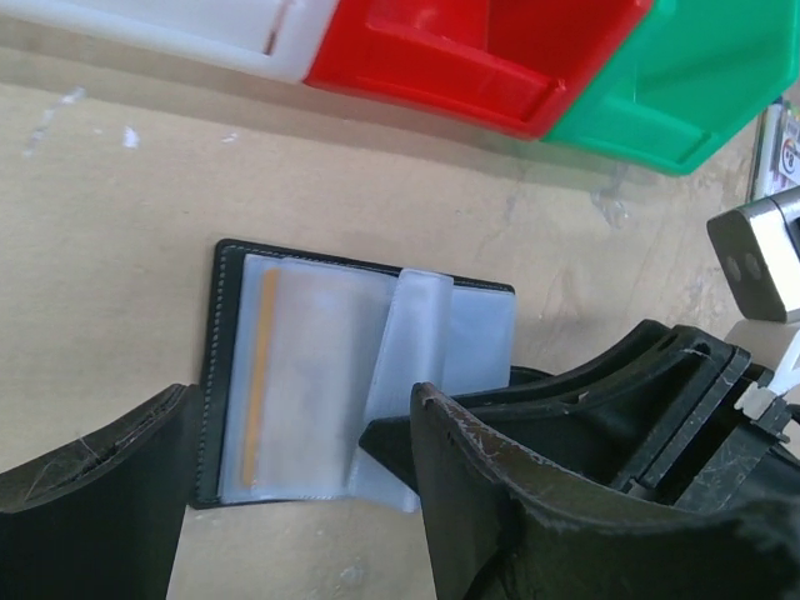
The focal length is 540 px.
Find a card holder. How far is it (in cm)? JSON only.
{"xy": [333, 330], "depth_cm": 21.7}
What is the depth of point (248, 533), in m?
0.218
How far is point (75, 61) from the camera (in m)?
0.179
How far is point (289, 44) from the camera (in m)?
0.175
